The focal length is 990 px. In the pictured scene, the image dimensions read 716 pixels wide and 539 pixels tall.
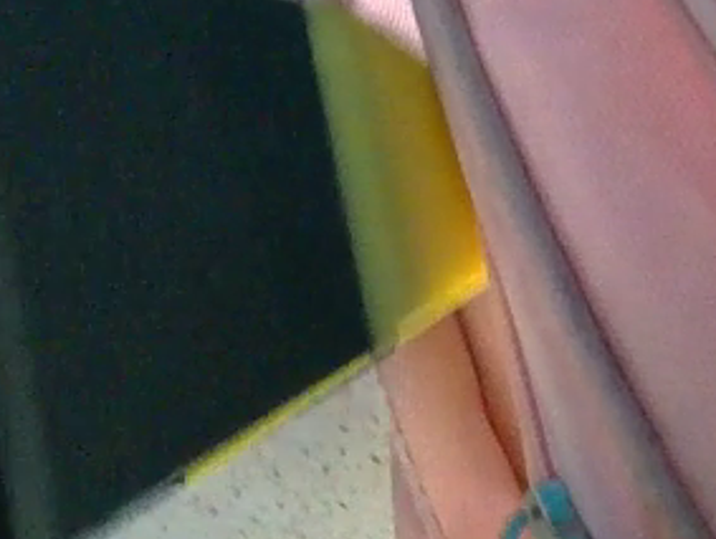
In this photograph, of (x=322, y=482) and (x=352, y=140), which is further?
(x=322, y=482)

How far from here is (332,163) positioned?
3.74 inches

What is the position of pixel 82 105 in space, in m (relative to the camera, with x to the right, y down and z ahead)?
(-0.023, -0.014, 0.090)

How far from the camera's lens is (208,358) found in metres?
0.090

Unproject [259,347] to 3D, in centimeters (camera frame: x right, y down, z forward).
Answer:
(-0.9, 0.7, 9.2)

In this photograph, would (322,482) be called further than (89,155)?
Yes

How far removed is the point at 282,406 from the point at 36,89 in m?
0.034

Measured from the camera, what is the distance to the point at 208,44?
9.4 cm

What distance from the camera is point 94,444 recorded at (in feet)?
0.282

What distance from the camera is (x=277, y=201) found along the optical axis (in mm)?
93

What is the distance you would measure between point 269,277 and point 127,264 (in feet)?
0.040

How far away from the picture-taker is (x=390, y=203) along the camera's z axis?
0.097m

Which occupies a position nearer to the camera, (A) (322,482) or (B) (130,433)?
(B) (130,433)

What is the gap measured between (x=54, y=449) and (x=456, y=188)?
0.154ft

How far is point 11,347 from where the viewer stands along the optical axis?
0.087m

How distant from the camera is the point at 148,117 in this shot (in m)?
0.091

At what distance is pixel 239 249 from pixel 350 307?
0.46 inches

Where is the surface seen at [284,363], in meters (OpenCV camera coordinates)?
(-0.006, 0.009, 0.092)

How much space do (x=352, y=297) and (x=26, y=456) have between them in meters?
0.031

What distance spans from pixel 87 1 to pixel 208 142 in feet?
0.052

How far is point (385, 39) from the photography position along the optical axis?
104 mm
